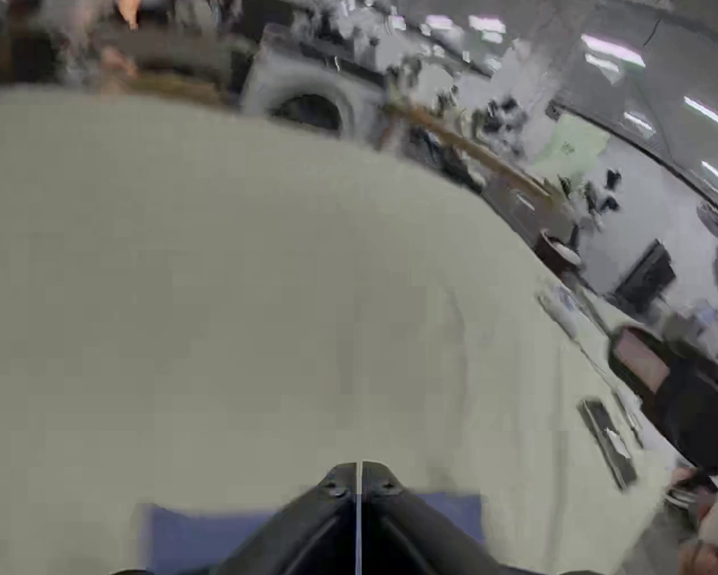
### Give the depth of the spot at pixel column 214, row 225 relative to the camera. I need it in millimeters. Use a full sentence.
From the viewpoint of this photo, the spot at pixel column 214, row 225 is 360 mm away.

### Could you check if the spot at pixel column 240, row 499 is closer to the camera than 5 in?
No.

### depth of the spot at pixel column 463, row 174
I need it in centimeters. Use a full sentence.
The spot at pixel column 463, row 174 is at a depth of 417.4 cm.

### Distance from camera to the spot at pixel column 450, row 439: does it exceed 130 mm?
Yes.

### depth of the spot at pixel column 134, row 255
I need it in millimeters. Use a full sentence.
Looking through the camera, the spot at pixel column 134, row 255 is about 269 mm away.

